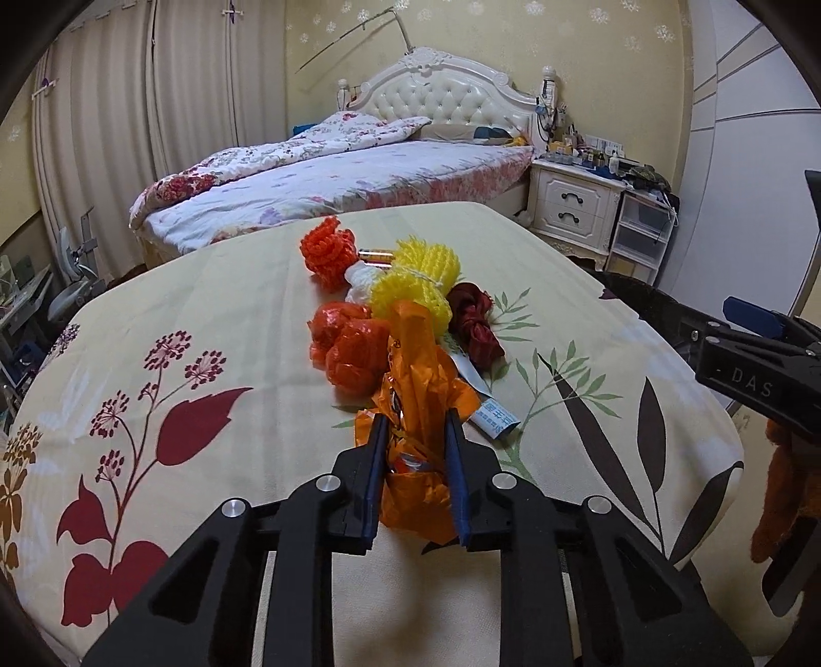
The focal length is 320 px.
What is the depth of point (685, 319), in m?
0.124
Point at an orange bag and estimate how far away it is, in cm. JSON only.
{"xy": [423, 383], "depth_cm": 10.7}
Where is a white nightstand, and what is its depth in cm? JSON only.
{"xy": [571, 204], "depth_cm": 143.9}
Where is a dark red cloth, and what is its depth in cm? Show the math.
Pixel: (468, 302)
Edges: (450, 332), (488, 323)
Size in pixels = √((488 - 450)² + (332 - 323)²) = 39 px
Actual size ≈ 2.8 cm
Distance from the camera = focal length × actual size / size in pixels = 320 × 2.8 / 39 = 23.0 cm
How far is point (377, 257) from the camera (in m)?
0.289
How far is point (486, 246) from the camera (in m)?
0.348
